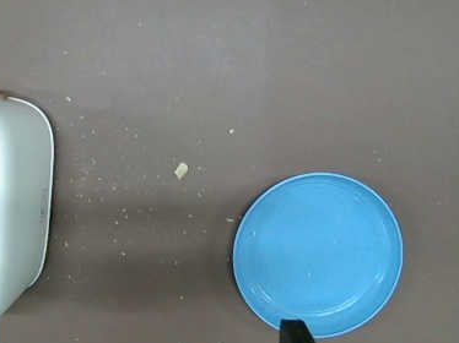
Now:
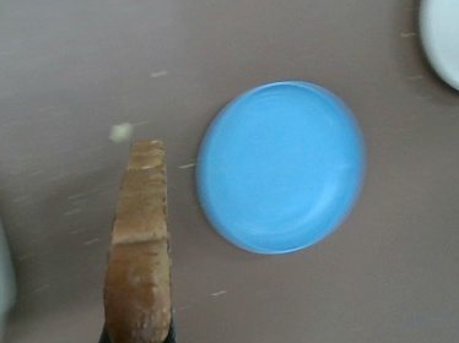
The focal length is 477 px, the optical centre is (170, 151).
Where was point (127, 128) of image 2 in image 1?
[189, 167]
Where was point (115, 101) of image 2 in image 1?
[187, 142]
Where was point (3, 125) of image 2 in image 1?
[88, 130]
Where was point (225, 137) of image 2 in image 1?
[273, 207]
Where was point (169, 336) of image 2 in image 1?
on the gripper
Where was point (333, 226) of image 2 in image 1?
[351, 329]
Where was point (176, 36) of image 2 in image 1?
[259, 103]
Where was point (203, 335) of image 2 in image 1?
out of view
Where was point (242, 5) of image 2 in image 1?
[330, 95]
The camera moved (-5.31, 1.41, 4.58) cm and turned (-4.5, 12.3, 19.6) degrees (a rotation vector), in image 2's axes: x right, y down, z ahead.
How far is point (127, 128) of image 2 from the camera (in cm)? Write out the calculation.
Same point in image 1: (189, 167)
Lens distortion: small
Without the rotation = (189, 167) rotated by (4.5, -12.3, -19.6) degrees = (86, 140)
Disparity in x = 86 - 127 = -41 px
Pixels from centre = 86 - 170 = -84 px
Depth = (focal length × move right - pixels from centre × move ahead) / disparity = (477 × (-5.31) - (-84) × 4.58) / (-41) = (-2532.87 - (-384.72)) / (-41) = -2148.15 / (-41) = 52.4 cm
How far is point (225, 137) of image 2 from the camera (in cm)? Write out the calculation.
Same point in image 1: (273, 207)
Lens distortion: small
Without the rotation = (273, 207) rotated by (4.5, -12.3, -19.6) degrees = (177, 149)
Disparity in x = 177 - 225 = -48 px
Pixels from centre = 177 - 170 = 7 px
Depth = (focal length × move right - pixels from centre × move ahead) / disparity = (477 × (-5.31) - 7 × 4.58) / (-48) = (-2532.87 - 32.06) / (-48) = -2564.93 / (-48) = 53.4 cm
